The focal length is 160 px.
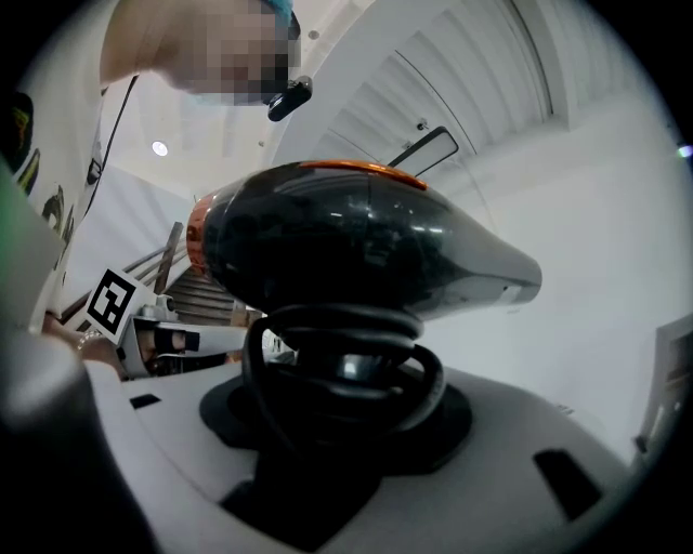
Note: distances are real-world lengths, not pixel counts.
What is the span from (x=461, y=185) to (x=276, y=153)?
153.3cm

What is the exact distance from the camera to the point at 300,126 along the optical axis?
77.1 centimetres

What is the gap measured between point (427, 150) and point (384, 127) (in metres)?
0.430

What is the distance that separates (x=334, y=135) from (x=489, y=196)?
131.2 centimetres

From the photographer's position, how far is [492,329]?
86.1 cm

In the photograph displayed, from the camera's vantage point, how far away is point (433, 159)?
859 mm

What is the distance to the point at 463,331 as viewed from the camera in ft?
3.365

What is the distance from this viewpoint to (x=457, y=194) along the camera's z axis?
1207mm

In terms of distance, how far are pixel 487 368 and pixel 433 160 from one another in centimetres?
144.1

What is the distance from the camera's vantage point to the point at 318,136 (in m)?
0.855

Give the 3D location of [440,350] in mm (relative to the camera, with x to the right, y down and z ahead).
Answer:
(759, 617, 1148)

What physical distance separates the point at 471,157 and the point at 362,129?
101.0 cm

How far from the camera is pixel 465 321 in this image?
3.397ft

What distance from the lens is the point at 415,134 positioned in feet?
3.207

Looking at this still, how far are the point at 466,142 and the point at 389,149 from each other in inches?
26.43

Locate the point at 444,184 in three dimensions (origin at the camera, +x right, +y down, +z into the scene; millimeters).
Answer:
(943, -862, 1320)

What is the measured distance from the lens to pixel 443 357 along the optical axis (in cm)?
111.1

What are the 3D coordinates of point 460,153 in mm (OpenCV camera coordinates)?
(1004, -1064, 1065)
